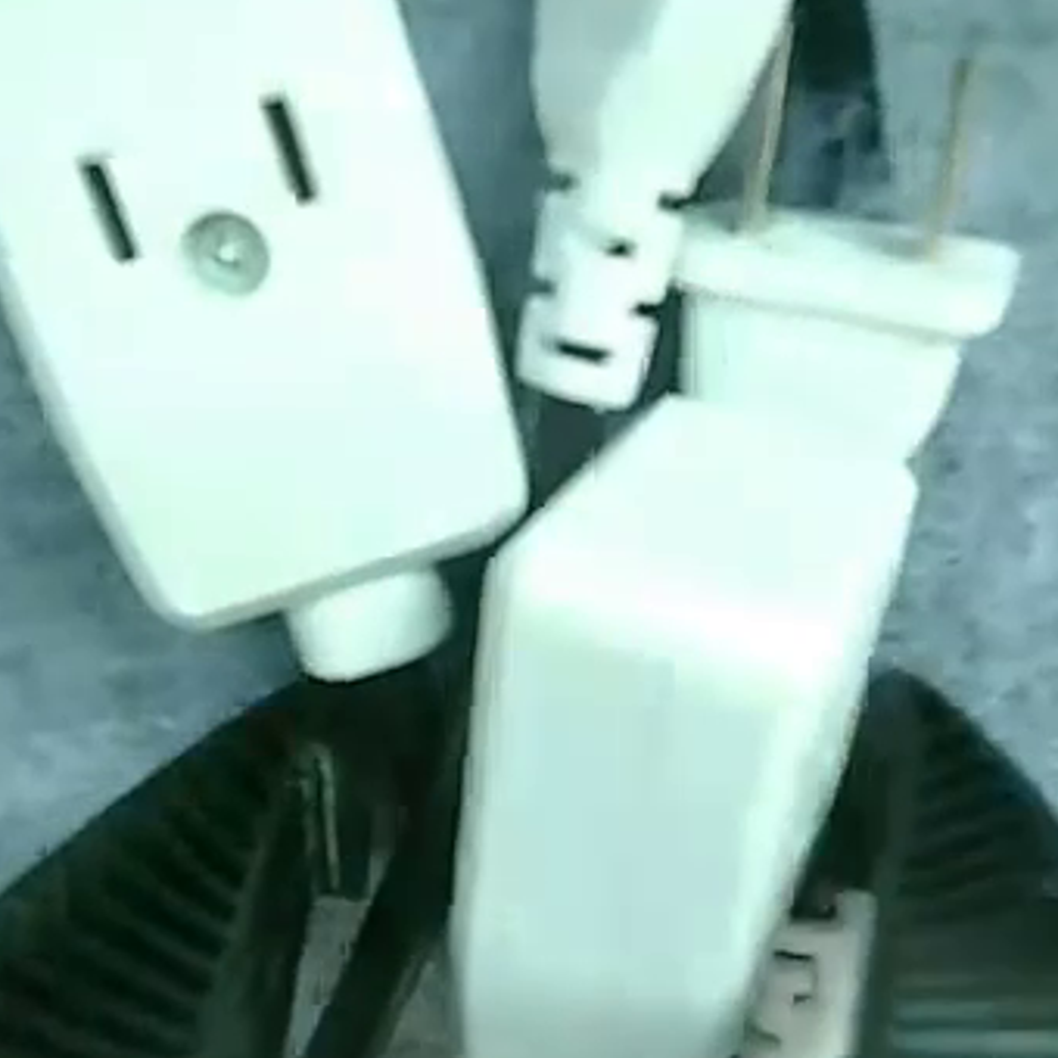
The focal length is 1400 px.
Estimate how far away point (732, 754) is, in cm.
8.1
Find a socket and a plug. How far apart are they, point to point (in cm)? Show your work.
Socket: at (213, 225), depth ≈ 8.8 cm
Plug: at (695, 614), depth ≈ 8.0 cm
Difference across the image ≈ 3.7 cm
Depth difference = 8.8 - 8.0 = 0.8 cm
Distance = √(difference across the image² + depth difference²) = √(3.7² + 0.8²) = 3.8 cm
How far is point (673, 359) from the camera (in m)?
0.110
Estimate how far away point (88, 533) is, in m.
0.112
